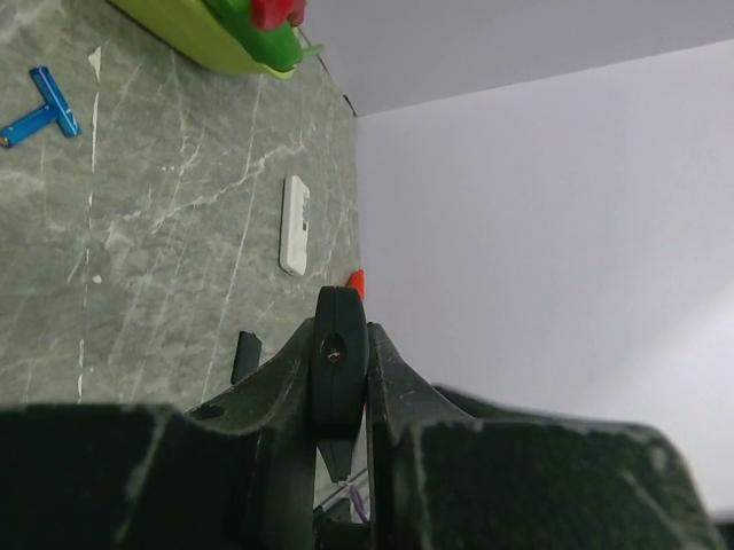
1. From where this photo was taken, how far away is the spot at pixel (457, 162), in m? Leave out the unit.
0.891
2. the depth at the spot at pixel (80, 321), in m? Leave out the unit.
0.293
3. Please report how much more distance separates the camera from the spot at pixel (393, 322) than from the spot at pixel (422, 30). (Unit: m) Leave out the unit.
0.130
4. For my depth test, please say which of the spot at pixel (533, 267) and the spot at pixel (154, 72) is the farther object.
spot at pixel (533, 267)
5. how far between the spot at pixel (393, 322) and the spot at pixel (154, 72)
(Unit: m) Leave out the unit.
0.608
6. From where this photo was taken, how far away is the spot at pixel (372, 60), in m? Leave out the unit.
0.816
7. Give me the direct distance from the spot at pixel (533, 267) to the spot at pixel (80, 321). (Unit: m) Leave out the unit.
0.718
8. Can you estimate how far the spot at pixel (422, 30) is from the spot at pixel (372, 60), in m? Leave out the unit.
0.110
